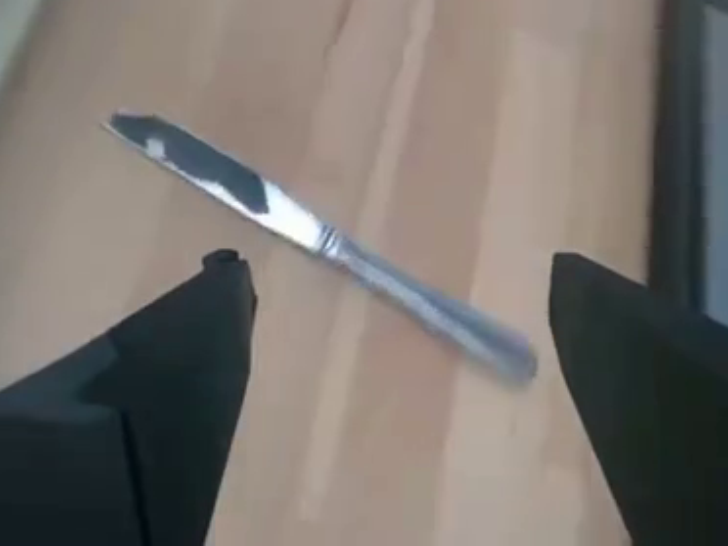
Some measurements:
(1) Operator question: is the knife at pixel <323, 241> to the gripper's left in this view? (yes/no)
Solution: yes
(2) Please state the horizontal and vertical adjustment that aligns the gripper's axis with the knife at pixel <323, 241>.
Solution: left by 0.016 meters, down by 0.059 meters
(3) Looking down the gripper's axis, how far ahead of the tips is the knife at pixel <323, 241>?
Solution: 0.152 meters
